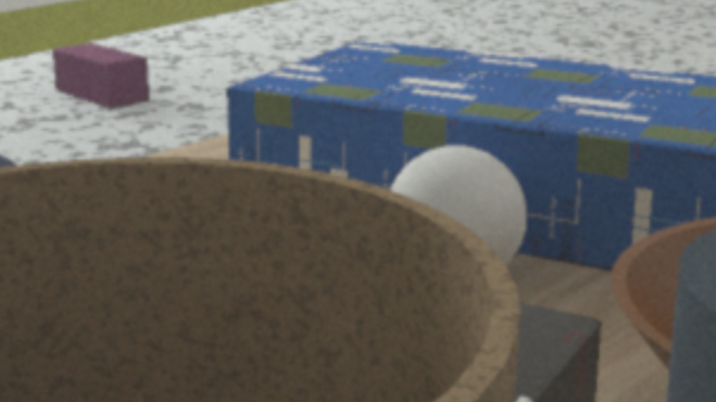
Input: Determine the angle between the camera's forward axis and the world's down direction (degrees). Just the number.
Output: 71
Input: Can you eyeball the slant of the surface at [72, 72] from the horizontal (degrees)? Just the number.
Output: 90
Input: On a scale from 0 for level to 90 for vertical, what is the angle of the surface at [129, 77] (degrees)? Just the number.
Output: 90
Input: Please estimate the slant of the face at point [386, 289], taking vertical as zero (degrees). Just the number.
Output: 1
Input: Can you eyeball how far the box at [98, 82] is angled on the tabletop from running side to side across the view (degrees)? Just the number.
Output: 46
